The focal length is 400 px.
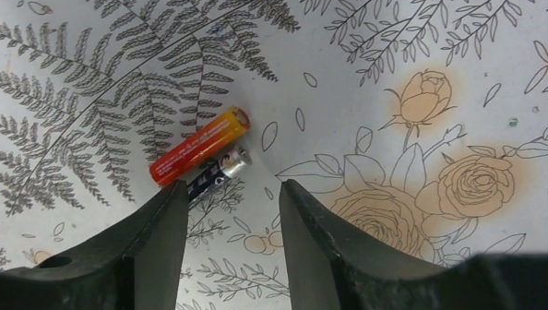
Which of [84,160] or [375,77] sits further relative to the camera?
[84,160]

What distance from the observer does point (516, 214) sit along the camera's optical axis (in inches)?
6.21

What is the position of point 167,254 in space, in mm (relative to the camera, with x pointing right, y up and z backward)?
(-28, -26, -105)

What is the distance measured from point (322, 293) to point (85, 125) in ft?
0.401

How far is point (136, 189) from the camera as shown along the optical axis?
0.166 metres

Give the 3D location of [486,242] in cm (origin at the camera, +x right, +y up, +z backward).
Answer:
(8.2, -3.4, -16.3)

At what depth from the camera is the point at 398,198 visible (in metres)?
0.159

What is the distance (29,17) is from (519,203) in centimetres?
19.6

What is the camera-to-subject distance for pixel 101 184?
16.6 centimetres

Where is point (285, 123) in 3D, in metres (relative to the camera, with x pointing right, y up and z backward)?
(0.004, 0.012, -0.150)

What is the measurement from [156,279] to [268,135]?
75 mm

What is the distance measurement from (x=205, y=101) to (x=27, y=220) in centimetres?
10.7

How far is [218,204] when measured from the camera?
16.5cm

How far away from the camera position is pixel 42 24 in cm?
14.1

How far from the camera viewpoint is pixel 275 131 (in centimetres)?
15.1

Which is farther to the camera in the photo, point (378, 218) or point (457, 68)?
point (378, 218)

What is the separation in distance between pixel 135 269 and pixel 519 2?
0.445 feet

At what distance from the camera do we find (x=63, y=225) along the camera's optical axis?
17.6cm

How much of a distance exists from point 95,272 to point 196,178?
9.5cm

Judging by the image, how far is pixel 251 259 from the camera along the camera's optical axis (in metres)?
0.175
